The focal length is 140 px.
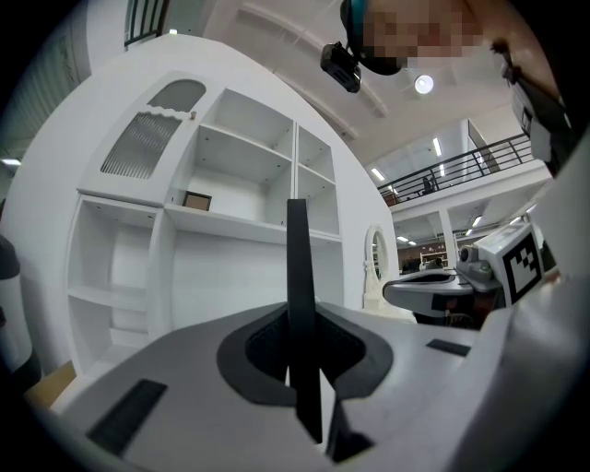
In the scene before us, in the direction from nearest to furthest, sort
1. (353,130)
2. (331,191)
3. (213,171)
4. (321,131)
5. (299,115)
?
(213,171) < (331,191) < (299,115) < (321,131) < (353,130)

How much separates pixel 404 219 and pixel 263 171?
148.78 inches

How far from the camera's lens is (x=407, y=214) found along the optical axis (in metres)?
2.931

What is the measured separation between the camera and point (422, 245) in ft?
17.419

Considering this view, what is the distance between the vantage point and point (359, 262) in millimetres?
1163

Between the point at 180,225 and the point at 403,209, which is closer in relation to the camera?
the point at 180,225

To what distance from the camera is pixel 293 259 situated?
0.327ft

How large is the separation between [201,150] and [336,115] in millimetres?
3626

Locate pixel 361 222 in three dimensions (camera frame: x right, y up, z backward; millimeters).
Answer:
(650, 139, -1307)

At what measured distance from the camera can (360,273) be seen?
45.52 inches

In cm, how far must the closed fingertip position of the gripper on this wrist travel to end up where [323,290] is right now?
66.2

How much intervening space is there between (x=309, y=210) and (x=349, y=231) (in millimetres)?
470

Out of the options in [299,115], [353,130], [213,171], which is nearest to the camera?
[213,171]

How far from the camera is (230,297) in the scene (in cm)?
56.1

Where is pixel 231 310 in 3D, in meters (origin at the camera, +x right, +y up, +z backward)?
(-0.292, -0.333, -0.550)

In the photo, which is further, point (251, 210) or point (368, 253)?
point (368, 253)

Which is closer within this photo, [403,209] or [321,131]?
[321,131]

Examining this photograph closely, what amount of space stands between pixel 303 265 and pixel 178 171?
46.3 centimetres

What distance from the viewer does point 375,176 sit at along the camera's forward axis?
3.667 metres

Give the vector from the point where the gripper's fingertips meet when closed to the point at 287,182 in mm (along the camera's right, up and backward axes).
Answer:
(-48, 286, -458)

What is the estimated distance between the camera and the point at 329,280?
0.687 metres

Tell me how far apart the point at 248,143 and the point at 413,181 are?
169.05 inches

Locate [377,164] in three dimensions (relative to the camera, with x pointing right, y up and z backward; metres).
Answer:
(2.340, 2.091, -3.427)

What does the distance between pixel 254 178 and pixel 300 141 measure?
0.367 m

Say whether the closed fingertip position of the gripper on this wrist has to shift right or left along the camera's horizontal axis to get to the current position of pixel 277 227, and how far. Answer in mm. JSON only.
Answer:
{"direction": "left", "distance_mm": 72}

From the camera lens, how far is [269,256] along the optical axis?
0.711 m

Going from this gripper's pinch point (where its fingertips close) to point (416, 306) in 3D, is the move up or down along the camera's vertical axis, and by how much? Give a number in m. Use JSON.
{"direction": "down", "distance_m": 0.023}
